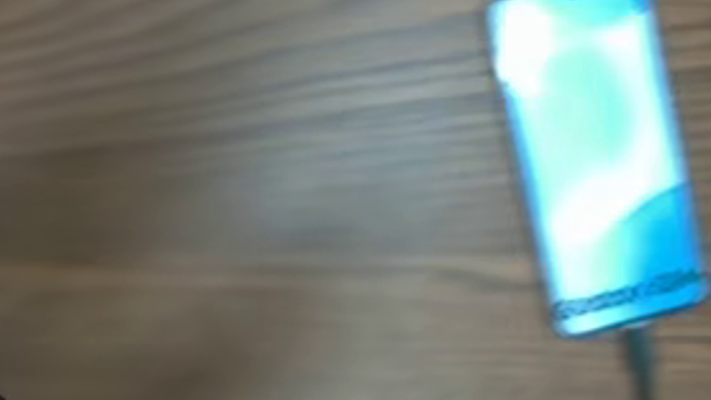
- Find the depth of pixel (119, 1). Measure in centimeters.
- It's roughly 35.3 centimeters from the lens.
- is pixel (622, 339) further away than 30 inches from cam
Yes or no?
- no
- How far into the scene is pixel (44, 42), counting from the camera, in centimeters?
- I'd say 34.9 centimeters.
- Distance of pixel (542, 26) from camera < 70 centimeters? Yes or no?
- yes
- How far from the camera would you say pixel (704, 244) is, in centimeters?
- Pixel (704, 244) sits about 38.9 centimeters away.
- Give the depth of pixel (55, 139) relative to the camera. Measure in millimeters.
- 350 millimeters.
